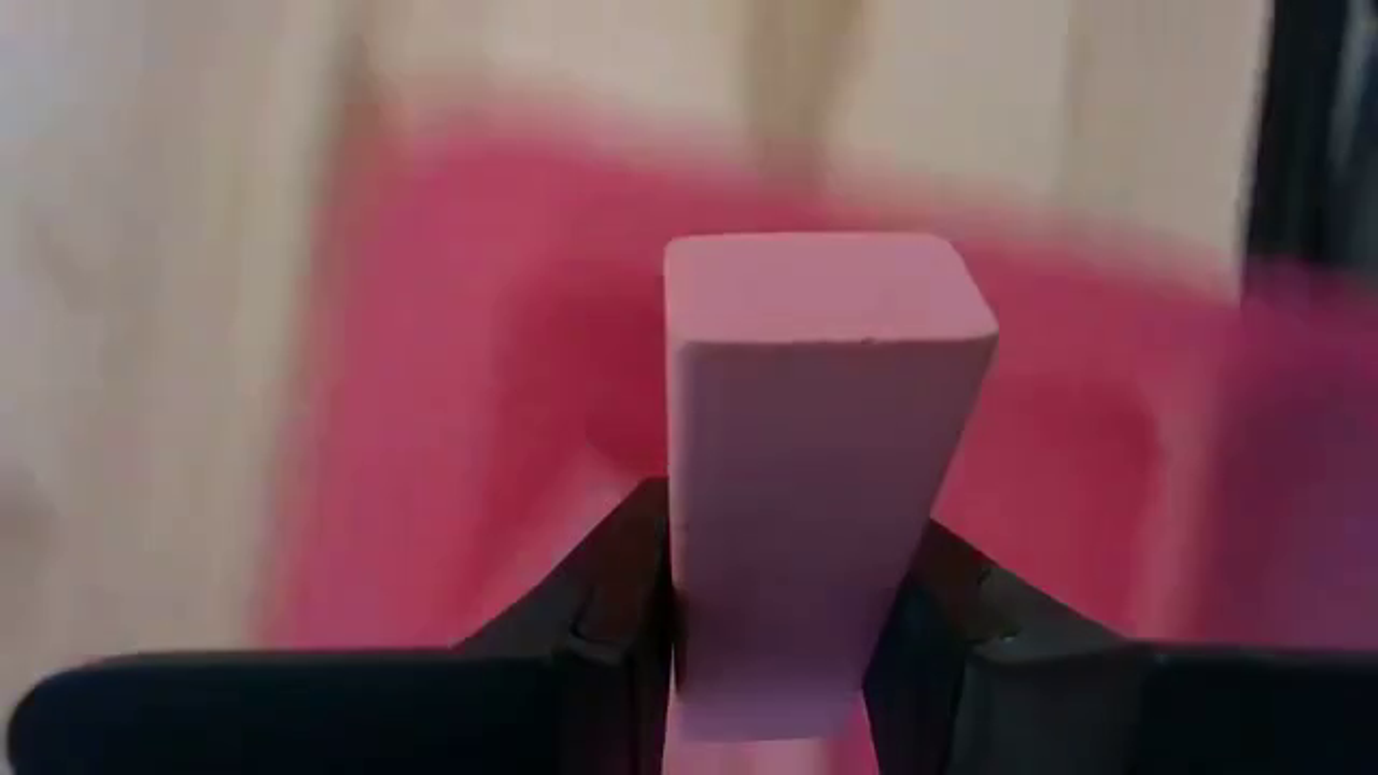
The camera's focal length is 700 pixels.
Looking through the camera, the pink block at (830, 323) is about 0.05 m away.
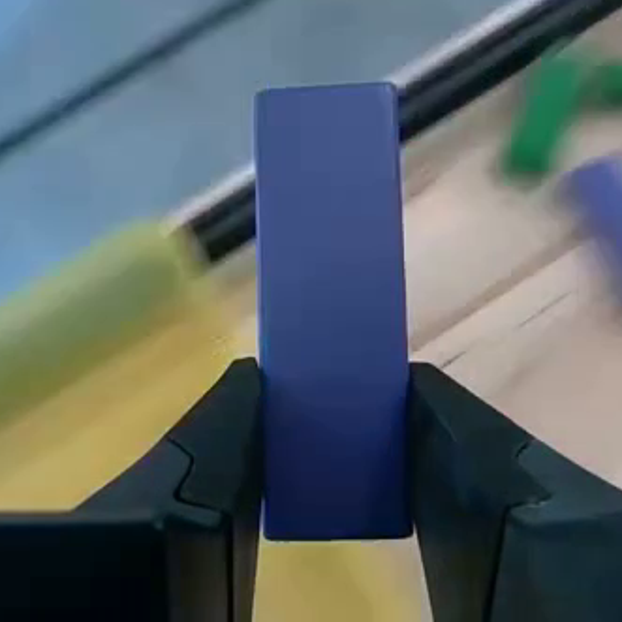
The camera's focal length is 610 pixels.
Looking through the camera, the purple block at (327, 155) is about 0.10 m away.
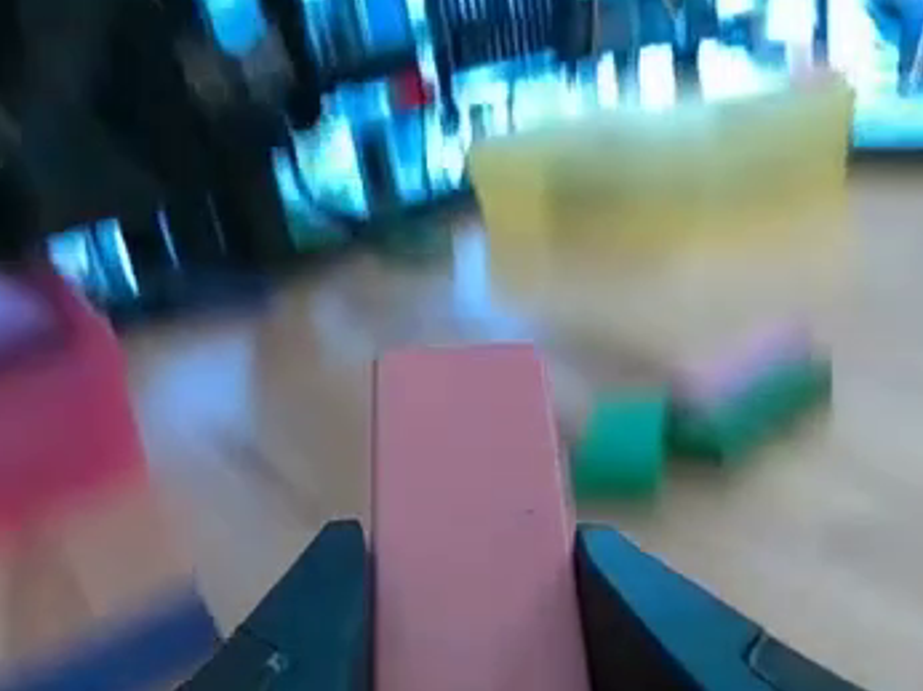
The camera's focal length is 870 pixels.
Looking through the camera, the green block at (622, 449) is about 0.31 m away.
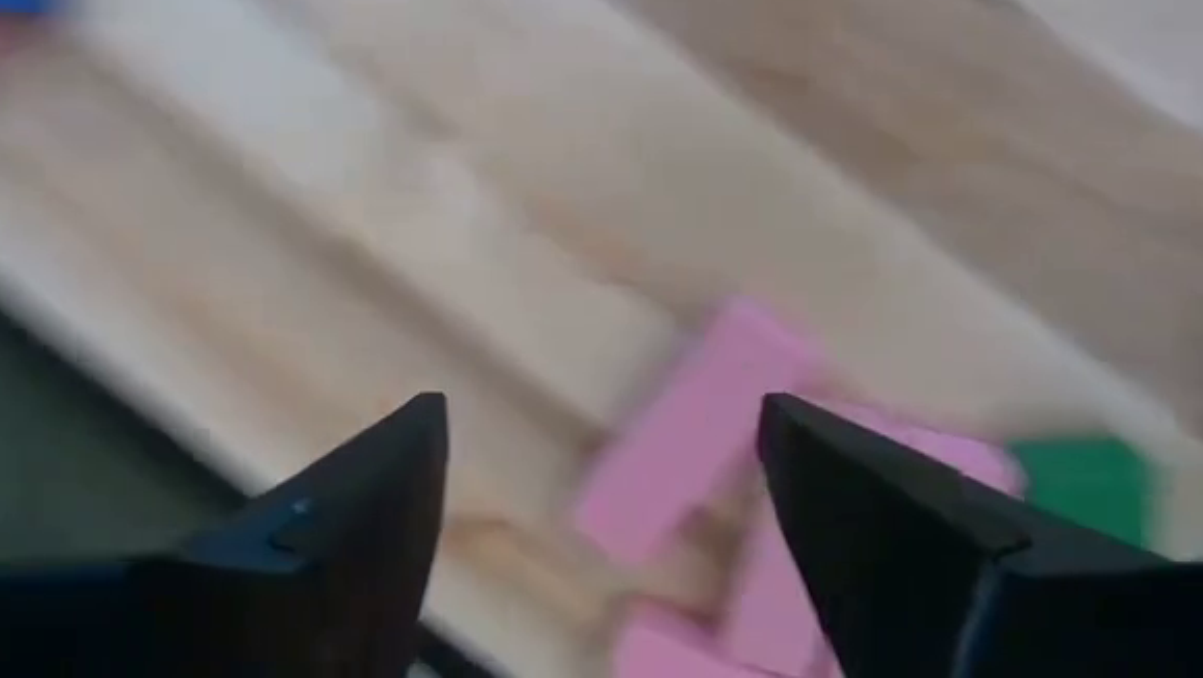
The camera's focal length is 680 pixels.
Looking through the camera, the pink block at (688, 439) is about 0.18 m away.
